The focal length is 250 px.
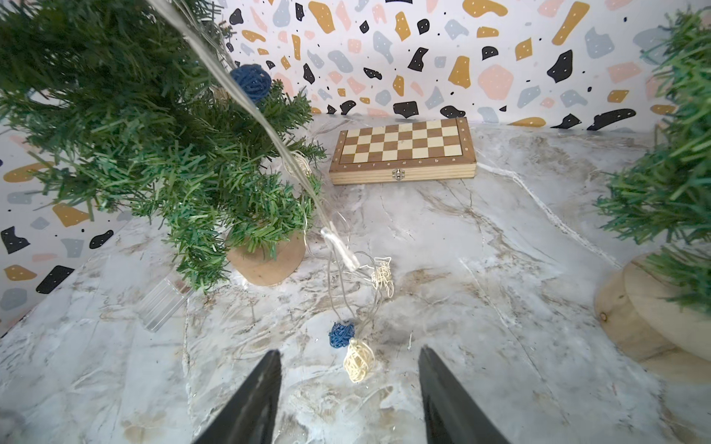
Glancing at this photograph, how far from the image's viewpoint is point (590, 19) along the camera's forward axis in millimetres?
351

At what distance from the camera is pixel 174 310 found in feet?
1.208

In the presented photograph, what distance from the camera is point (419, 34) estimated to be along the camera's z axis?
0.453m

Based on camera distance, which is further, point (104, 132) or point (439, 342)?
point (439, 342)

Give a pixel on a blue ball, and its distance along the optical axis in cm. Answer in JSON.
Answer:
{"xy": [340, 334], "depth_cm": 28.9}

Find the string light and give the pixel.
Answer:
[270, 126]

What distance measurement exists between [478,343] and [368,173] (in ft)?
0.910

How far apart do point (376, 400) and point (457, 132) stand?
39.4 cm

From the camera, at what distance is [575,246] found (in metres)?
0.303

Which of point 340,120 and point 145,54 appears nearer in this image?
point 145,54

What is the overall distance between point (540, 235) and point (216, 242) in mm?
376

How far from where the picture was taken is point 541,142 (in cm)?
41.7

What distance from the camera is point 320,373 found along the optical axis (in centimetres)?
27.9

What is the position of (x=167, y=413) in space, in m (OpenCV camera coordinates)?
(-0.211, 0.209, 0.288)

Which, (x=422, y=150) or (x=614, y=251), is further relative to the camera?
(x=422, y=150)

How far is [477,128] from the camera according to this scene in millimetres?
474

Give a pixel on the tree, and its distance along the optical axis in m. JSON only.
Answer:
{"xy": [153, 146], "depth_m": 0.175}

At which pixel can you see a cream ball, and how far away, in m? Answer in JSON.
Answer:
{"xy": [358, 363], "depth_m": 0.269}

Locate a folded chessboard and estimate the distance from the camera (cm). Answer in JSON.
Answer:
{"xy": [402, 149], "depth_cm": 43.5}

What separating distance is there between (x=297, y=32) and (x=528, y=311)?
63.5 centimetres

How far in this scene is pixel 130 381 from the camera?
0.321m

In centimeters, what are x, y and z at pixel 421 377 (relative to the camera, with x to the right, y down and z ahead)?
(2.7, 5.6, 9.4)

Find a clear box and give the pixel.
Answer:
(163, 303)
